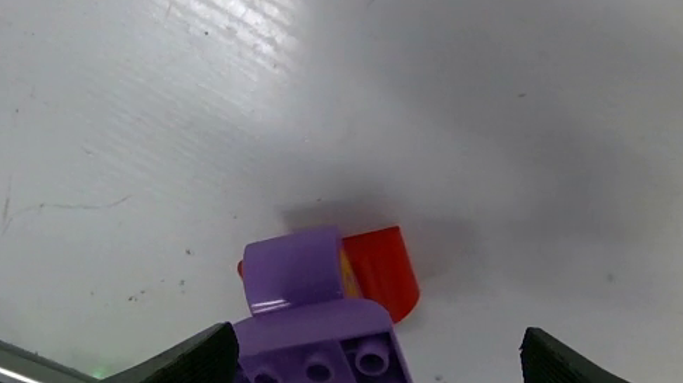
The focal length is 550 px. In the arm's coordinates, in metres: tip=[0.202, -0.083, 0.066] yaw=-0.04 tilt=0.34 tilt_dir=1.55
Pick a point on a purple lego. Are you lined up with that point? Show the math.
Purple lego: pixel (323, 359)
Spot straight below the gripper: (377, 323)
Offset right in the image ≈ -0.015 m
Offset up in the image ≈ -0.010 m
Image right, in the arm's axes = (cos(yaw), sin(yaw)) = (cos(-0.04), sin(-0.04)) = (0.999, -0.040)
Image up, in the arm's axes = (-sin(yaw), cos(yaw)) = (0.040, 0.999)
Move = offset right · image right + offset up · image up = -0.015 · (0.999, -0.040) + (-0.010) · (0.040, 0.999) = (-0.015, -0.009) m
New position = tip + move = (0.202, -0.083) + (-0.015, -0.009) = (0.187, -0.092) m
Length of the move = √((-0.015)² + (-0.009)²) = 0.017 m
Lined up (within 0.02 m)? 0.017 < 0.02, so yes
